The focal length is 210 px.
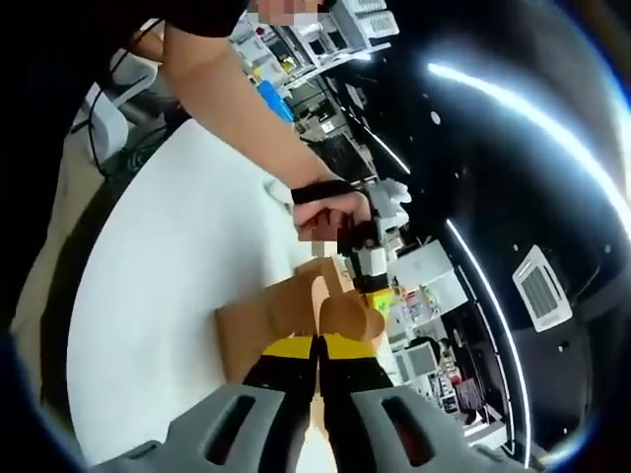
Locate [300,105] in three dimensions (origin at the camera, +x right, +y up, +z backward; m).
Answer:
(-0.523, 3.774, -5.075)

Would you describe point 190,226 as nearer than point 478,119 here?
Yes

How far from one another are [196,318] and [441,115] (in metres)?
3.428

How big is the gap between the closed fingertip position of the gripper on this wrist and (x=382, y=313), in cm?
13.2

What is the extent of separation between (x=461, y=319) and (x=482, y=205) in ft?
11.278

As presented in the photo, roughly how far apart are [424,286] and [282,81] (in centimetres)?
398.6

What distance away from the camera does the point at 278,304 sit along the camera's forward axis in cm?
15.9

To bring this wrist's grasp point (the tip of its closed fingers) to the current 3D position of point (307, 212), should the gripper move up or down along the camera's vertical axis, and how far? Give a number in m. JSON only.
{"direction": "up", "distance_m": 0.090}

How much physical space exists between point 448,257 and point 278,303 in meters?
5.172

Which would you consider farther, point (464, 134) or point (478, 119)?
point (464, 134)

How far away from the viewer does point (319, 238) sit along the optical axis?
0.934 ft

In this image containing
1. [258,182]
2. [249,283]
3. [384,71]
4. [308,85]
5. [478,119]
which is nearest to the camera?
[249,283]

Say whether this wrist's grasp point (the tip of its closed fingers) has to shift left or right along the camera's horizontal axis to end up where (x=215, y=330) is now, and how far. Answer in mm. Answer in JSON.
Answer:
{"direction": "left", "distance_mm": 114}

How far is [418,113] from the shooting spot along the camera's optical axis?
2812 mm

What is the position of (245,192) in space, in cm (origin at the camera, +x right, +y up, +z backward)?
(-13.5, 8.5, -36.7)

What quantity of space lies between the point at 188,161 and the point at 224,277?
0.173m

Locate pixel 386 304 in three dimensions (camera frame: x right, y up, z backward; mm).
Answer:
(84, -82, -237)

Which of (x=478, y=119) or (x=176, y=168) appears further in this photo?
(x=478, y=119)

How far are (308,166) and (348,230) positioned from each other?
0.327ft

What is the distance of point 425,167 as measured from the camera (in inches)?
143.23

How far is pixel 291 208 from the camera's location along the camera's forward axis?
0.543m

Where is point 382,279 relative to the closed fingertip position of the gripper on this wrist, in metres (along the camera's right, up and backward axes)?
(0.064, 0.006, -0.110)

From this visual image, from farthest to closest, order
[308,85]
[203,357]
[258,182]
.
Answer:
[308,85] → [258,182] → [203,357]

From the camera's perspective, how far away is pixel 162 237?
0.163 meters

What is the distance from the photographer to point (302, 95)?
492.8 centimetres

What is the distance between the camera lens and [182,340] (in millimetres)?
136

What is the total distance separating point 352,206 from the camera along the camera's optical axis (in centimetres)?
25.8
